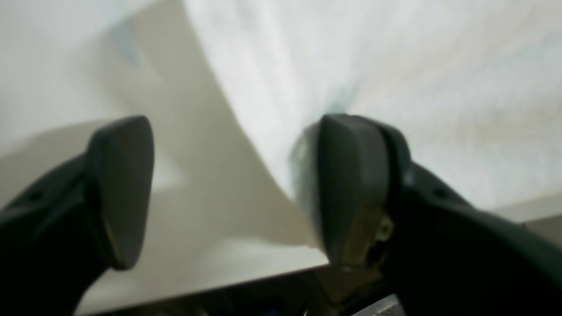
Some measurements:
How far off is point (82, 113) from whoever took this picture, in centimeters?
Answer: Approximately 12.7 cm.
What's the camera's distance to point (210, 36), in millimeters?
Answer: Estimated at 112 mm.
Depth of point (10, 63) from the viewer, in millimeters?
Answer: It's about 118 mm away.
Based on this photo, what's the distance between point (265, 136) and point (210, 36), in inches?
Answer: It's about 1.5 in.
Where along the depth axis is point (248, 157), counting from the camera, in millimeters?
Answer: Approximately 131 mm.
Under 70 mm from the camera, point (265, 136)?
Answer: No
